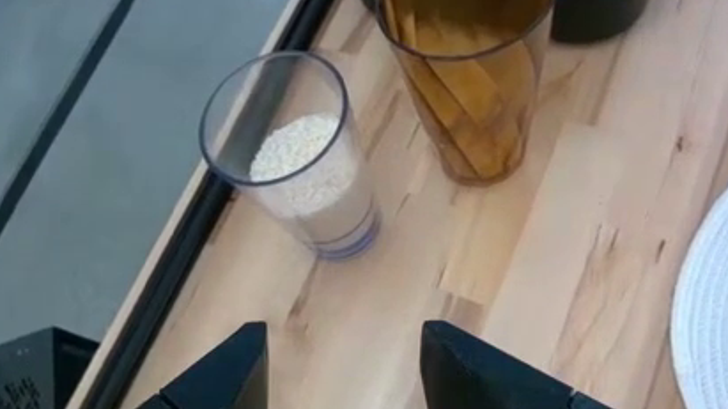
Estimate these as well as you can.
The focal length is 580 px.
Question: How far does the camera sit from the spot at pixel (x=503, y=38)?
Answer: 14.6 in

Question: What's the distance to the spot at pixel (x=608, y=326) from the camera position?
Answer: 14.9 in

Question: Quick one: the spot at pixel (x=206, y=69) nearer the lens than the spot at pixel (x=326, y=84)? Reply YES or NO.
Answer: NO

